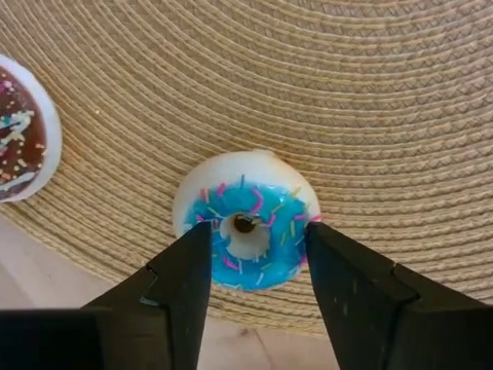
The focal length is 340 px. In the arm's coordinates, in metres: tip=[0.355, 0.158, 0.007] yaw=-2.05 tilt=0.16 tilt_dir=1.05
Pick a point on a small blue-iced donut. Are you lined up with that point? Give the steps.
Small blue-iced donut: at (243, 191)
Where the gripper would land: (267, 240)
Error right in the picture ~ -0.006 m
Error up in the picture ~ 0.018 m
Picture right, in the arm's axes = (cos(yaw), sin(yaw)) = (cos(-2.05), sin(-2.05)) = (-0.461, -0.887)
Picture up, in the arm's axes = (-sin(yaw), cos(yaw)) = (0.887, -0.461)
Move = error right * picture right + error up * picture up = -0.006 * (-0.461, -0.887) + 0.018 * (0.887, -0.461) = (0.019, -0.003) m
New position = tip + move = (0.355, 0.158) + (0.019, -0.003) = (0.374, 0.155) m
Distance to move = sqrt(0.019**2 + (-0.003)**2) = 0.019 m
Lined up (within 0.02 m)? 0.019 < 0.02, so yes
